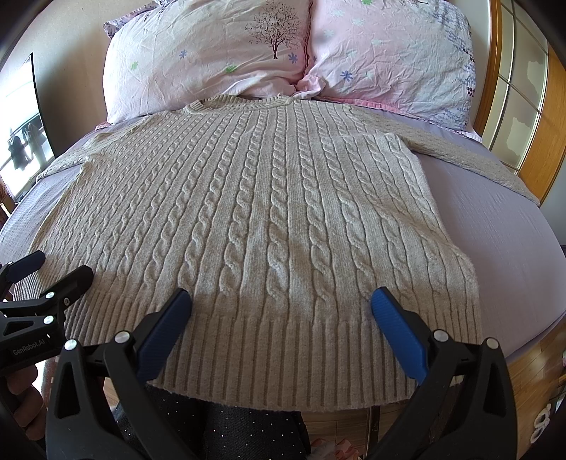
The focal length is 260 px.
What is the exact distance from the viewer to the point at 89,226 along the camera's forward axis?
15.0 centimetres

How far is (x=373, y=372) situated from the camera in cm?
9.2

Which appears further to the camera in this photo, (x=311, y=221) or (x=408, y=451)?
(x=311, y=221)

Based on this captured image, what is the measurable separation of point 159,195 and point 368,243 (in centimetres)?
14.5

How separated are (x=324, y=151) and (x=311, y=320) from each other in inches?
5.76

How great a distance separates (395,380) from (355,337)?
26mm

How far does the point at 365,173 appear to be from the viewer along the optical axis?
0.177 m

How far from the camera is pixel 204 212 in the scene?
0.150 m

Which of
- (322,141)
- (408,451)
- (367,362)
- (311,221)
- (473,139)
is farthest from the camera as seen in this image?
(473,139)

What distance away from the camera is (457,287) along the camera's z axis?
0.365ft

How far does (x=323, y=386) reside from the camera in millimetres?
90

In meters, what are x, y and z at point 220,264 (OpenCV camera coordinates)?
(-0.033, 0.006, 0.124)

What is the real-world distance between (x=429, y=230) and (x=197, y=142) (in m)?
0.216

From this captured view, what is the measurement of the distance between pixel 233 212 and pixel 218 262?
1.43 inches

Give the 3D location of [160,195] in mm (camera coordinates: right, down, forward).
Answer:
(-93, -41, 168)

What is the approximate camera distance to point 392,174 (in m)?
0.177

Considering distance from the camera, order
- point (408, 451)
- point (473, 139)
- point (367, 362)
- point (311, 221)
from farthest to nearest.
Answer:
point (473, 139) → point (311, 221) → point (367, 362) → point (408, 451)

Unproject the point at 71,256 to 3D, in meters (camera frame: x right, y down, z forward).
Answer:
(-0.148, 0.003, 0.131)

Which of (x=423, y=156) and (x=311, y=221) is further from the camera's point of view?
(x=423, y=156)

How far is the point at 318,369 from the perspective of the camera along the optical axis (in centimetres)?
9.3

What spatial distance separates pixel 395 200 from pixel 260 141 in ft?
0.419

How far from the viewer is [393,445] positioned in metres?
0.038
